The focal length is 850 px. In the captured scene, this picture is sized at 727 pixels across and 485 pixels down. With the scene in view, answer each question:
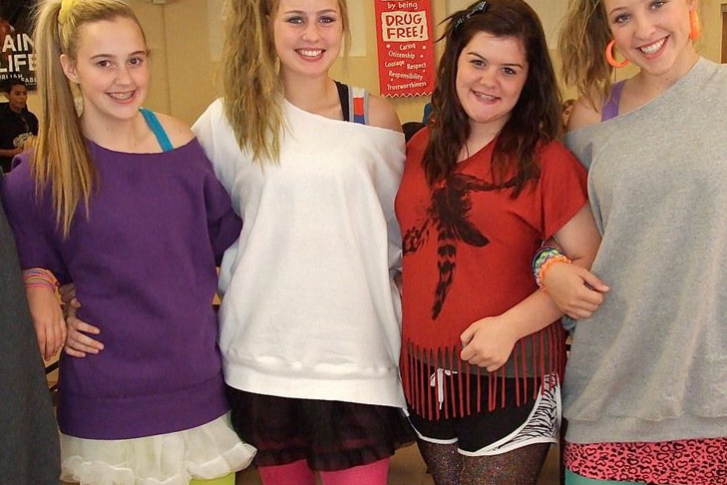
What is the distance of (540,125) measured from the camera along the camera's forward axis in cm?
163

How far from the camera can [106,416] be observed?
1648 mm

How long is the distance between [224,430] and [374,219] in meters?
0.53

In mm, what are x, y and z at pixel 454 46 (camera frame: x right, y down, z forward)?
(180, -384, 1691)

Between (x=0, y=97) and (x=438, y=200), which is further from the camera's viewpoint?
(x=0, y=97)

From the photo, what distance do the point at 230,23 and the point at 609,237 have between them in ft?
2.87

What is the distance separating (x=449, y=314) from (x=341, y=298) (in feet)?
0.73

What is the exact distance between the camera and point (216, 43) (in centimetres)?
777

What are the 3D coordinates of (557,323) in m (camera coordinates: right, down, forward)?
(0.39, 0.16, 1.66)

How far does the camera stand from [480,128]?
1689 mm

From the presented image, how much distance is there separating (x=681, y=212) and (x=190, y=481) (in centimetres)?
108

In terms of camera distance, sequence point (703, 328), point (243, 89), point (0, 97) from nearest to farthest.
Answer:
point (703, 328) → point (243, 89) → point (0, 97)

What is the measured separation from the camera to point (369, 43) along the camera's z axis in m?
7.47

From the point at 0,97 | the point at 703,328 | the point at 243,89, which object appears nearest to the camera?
the point at 703,328

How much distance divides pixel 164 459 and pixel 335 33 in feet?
2.98

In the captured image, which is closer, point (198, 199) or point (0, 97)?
point (198, 199)

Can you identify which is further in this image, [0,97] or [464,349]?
[0,97]

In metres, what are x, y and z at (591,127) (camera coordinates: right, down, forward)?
(0.43, -0.22, 1.60)

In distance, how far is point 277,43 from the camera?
5.68 feet

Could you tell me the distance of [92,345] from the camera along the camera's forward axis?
1626mm

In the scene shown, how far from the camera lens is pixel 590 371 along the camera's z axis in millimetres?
1583

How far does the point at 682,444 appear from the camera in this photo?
154 centimetres

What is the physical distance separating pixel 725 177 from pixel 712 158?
39 millimetres
